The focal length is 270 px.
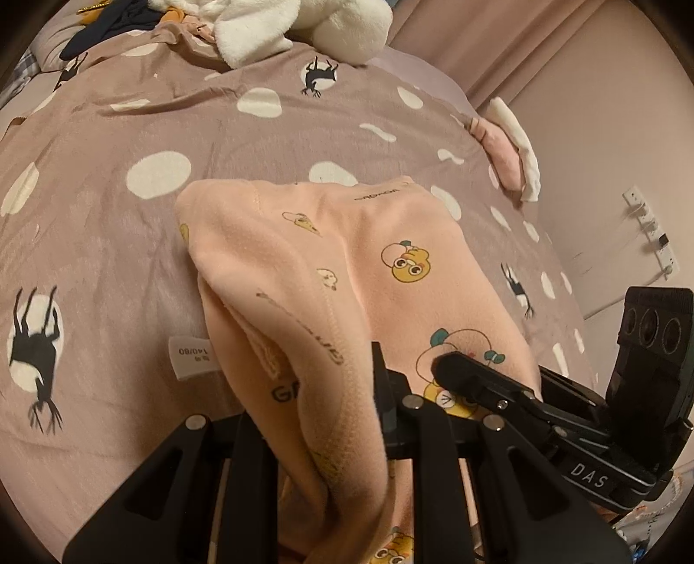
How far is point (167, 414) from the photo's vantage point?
0.113 m

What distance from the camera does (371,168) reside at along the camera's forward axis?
32.9 centimetres

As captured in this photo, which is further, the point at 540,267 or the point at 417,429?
the point at 540,267

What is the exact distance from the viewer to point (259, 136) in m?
0.262

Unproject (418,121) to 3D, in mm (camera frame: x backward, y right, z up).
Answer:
(-460, 146, 333)

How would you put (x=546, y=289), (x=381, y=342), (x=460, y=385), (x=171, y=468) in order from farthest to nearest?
(x=546, y=289), (x=381, y=342), (x=460, y=385), (x=171, y=468)

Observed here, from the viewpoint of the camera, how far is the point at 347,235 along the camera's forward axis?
0.157m

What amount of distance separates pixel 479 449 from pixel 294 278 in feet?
0.268

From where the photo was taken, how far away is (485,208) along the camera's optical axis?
46.1 cm

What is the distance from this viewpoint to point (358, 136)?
1.158ft

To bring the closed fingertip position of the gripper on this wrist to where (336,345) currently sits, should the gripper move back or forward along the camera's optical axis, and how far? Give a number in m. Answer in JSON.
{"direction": "back", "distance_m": 0.052}

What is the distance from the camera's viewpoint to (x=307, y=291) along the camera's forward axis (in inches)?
3.43

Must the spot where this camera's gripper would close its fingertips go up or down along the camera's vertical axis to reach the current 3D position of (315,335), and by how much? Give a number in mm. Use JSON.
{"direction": "up", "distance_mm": 20}

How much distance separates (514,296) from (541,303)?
12.0cm

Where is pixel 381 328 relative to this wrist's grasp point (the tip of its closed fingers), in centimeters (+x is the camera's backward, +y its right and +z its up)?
(-0.3, 1.7, 1.2)

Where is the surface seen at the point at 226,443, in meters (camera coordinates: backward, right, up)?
(-0.065, -0.037, -0.049)

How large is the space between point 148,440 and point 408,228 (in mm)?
200

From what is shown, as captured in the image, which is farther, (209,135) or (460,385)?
(209,135)

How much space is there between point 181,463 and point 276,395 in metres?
0.036

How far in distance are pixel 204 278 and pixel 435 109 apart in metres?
0.620

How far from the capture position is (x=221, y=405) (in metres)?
0.132

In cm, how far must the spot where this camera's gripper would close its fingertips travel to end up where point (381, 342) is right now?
1.8

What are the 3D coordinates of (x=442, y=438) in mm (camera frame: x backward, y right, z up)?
(-61, 26, -42)

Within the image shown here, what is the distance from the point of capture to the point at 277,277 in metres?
0.087

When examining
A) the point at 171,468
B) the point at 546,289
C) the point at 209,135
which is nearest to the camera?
the point at 171,468

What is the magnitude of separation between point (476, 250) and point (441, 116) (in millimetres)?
359

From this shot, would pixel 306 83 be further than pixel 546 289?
No
